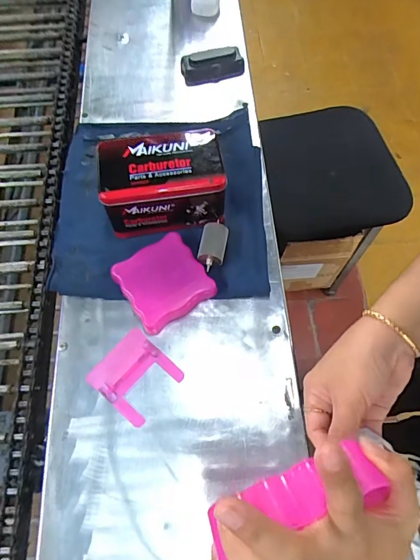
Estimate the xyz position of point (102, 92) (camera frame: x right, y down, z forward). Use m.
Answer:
(-0.186, -0.325, 0.678)

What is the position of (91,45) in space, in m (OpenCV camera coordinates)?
(-0.225, -0.443, 0.740)

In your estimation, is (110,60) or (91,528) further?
(110,60)

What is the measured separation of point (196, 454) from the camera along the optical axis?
44.7 cm

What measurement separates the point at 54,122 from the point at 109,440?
21.00 inches

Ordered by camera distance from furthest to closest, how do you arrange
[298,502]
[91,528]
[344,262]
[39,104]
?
[344,262] → [39,104] → [91,528] → [298,502]

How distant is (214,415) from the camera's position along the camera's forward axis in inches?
18.29

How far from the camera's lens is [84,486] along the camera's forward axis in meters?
0.432

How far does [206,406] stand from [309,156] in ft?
2.391

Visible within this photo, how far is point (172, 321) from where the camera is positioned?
51.3cm

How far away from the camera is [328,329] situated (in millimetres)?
1287

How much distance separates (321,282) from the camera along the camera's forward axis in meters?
1.166

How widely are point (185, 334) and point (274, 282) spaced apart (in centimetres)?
13.9

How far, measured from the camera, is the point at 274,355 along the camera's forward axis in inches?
19.40

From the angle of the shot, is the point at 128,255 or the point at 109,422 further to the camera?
the point at 128,255

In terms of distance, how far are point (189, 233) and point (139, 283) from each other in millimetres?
107

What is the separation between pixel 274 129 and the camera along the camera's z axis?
971 millimetres

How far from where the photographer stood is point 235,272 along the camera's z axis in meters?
0.527

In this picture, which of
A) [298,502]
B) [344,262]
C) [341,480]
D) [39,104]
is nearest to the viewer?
[341,480]

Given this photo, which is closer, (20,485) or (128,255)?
(20,485)

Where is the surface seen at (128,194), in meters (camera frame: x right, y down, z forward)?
(-0.099, -0.104, 0.476)

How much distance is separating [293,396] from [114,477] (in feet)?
0.735

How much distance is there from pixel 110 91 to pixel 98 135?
0.102 m
